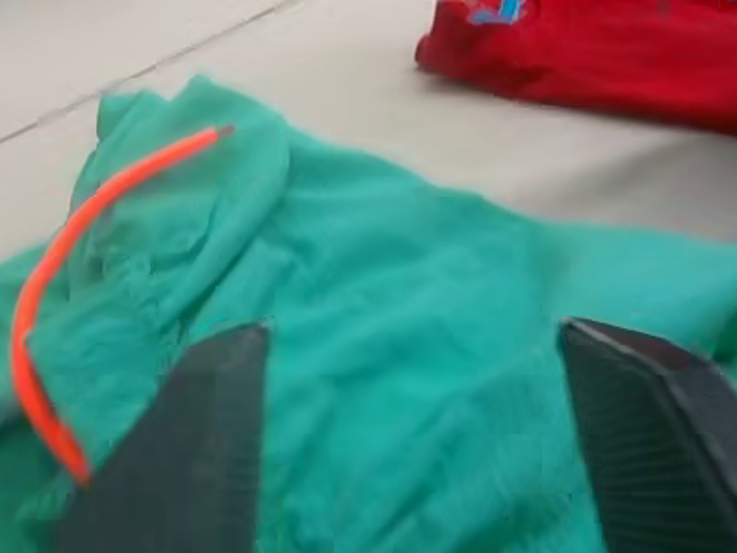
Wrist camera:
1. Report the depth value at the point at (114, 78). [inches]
15.9 in.
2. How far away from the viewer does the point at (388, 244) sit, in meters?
0.231 m.
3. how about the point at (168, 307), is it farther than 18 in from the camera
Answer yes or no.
No.
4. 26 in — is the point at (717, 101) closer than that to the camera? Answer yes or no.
Yes.
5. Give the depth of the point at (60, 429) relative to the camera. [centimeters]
15.8 cm.
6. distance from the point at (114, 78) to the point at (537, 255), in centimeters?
27.6 cm.
